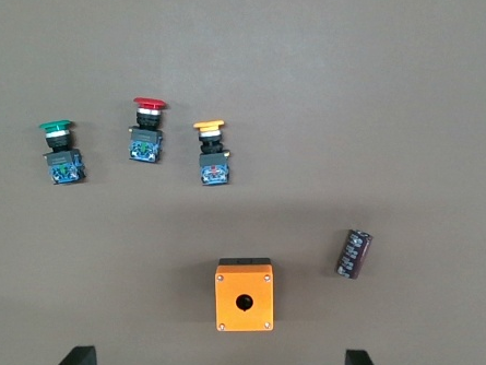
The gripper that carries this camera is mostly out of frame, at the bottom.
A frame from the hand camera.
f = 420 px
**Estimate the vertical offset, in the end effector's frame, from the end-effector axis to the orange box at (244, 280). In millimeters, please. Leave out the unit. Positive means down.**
74

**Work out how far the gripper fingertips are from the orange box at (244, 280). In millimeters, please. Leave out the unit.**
364

